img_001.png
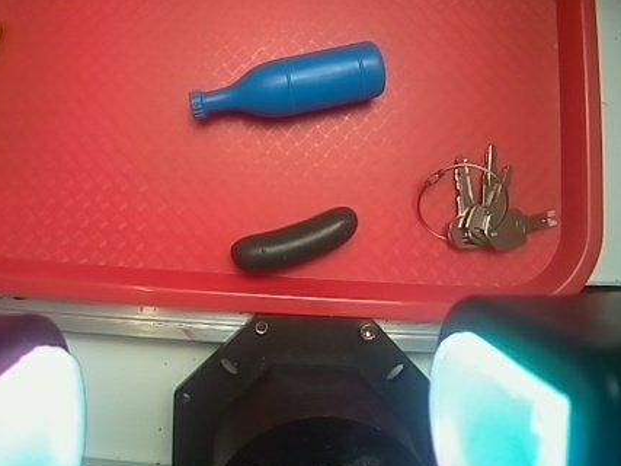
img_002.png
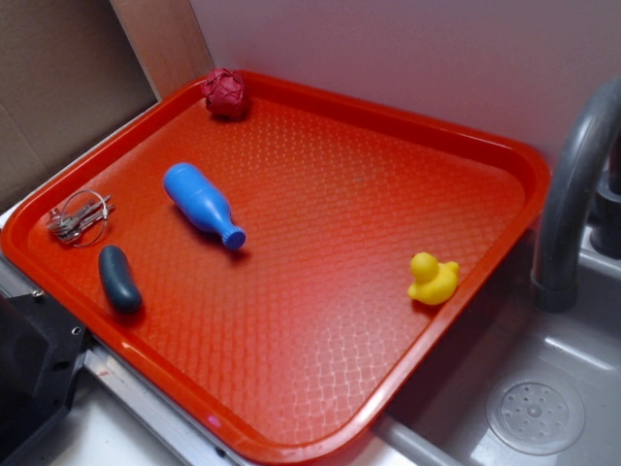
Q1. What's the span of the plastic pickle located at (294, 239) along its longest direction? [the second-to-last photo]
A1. About 7.3 centimeters, I think.

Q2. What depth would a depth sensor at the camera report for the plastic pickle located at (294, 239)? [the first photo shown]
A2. I'd say 26.9 centimeters.

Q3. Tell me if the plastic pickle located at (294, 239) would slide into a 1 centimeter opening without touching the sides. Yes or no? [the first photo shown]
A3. No.

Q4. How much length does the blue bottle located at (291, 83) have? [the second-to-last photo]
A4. Somewhere around 11.6 centimeters.

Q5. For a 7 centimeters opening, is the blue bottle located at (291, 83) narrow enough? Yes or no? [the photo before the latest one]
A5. Yes.

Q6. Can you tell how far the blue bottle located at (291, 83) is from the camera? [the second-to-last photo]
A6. I'd say 27.4 centimeters.

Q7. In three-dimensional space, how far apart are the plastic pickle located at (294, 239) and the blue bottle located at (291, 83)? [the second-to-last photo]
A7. Looks like 8.8 centimeters.

